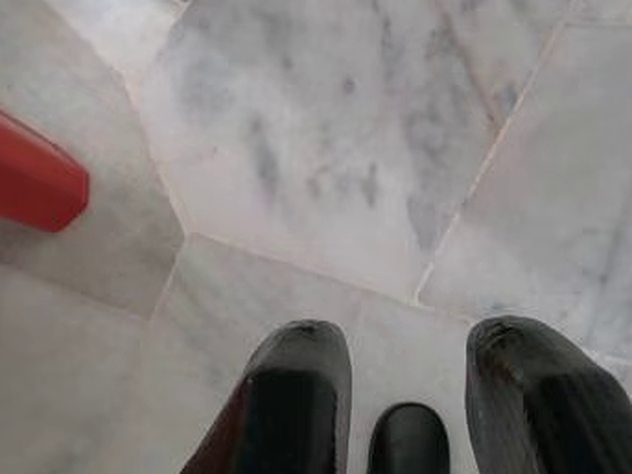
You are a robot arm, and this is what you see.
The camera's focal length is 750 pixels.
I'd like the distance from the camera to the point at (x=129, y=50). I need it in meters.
0.724 m.
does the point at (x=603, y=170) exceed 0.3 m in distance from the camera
Yep.
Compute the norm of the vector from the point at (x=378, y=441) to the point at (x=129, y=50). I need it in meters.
0.429 m.
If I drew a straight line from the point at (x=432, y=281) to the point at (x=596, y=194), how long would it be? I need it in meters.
0.174 m.
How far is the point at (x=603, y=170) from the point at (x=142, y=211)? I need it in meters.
0.428 m.
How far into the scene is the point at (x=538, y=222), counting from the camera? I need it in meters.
0.681 m.
